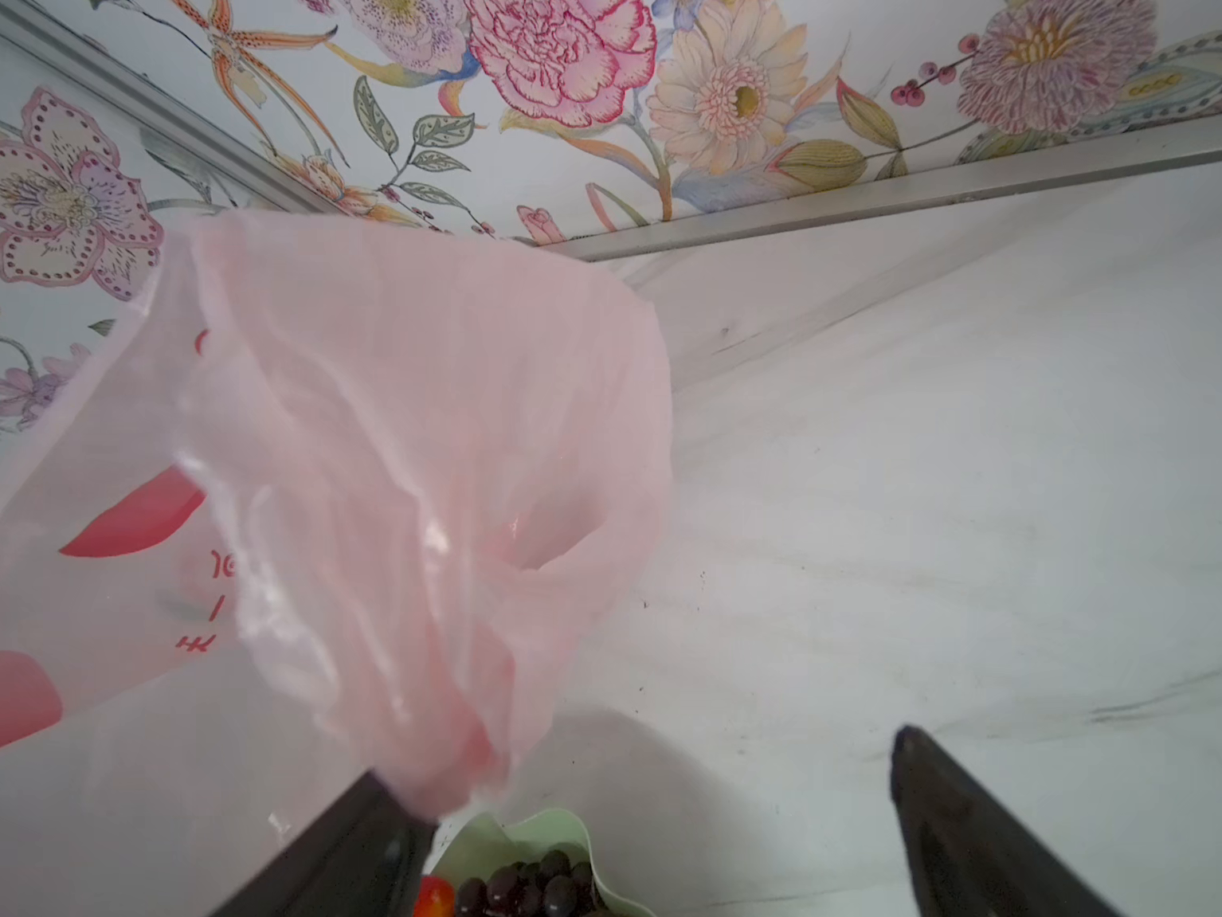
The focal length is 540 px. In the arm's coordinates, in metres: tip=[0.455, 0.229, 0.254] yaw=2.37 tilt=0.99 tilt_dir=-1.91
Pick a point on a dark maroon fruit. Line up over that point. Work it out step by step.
Dark maroon fruit: pixel (561, 898)
Spot straight below the gripper: (899, 714)
Error right in the image ≈ -0.174 m
Error up in the image ≈ -0.084 m
Image right, in the arm's axes = (cos(yaw), sin(yaw)) = (cos(2.37), sin(2.37)) = (-0.717, 0.697)
Image up, in the arm's axes = (-sin(yaw), cos(yaw)) = (-0.697, -0.717)
Move = error right × image right + error up × image up = -0.174 × (-0.717, 0.697) + (-0.084) × (-0.697, -0.717) = (0.183, -0.061) m
New position = tip + move = (0.455, 0.229) + (0.183, -0.061) = (0.638, 0.168) m
Length of the move = √(0.183² + (-0.061)²) = 0.193 m
Lined up to begin with (within 0.02 m)? 0.193 ≥ 0.02, so no
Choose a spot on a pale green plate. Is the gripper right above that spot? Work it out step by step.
Pale green plate: pixel (486, 844)
Spot straight below the gripper: (899, 714)
Error right in the image ≈ -0.248 m
Error up in the image ≈ -0.071 m
Image right, in the arm's axes = (cos(yaw), sin(yaw)) = (cos(2.37), sin(2.37)) = (-0.717, 0.697)
Image up, in the arm's axes = (-sin(yaw), cos(yaw)) = (-0.697, -0.717)
Move = error right × image right + error up × image up = -0.248 × (-0.717, 0.697) + (-0.071) × (-0.697, -0.717) = (0.227, -0.122) m
New position = tip + move = (0.455, 0.229) + (0.227, -0.122) = (0.682, 0.107) m
Length of the move = √(0.227² + (-0.122)²) = 0.258 m
Lined up (within 0.02 m)? 0.258 ≥ 0.02, so no
